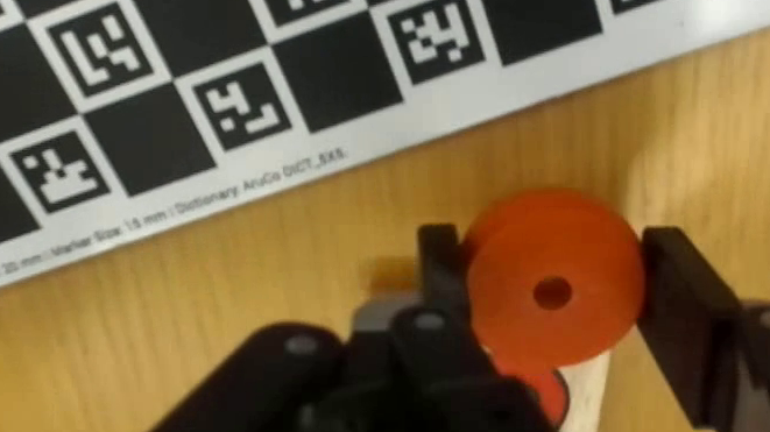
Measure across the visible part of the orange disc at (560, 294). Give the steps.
True span: about 3.6 cm
Endpoints: (516, 193), (589, 359)
Span in the image = sqrt((589 - 516)^2 + (359 - 193)^2) = 181 px
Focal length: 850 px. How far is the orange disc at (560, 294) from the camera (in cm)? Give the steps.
Distance = focal length * true span / span in the image = 850 * 3.6 / 181 = 16.9 cm
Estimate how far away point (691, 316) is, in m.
0.141
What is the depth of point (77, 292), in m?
0.191
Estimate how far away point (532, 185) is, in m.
0.181
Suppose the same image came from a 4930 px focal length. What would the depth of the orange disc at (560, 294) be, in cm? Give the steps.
Distance = focal length * true span / span in the image = 4930 * 3.6 / 181 = 98.1 cm
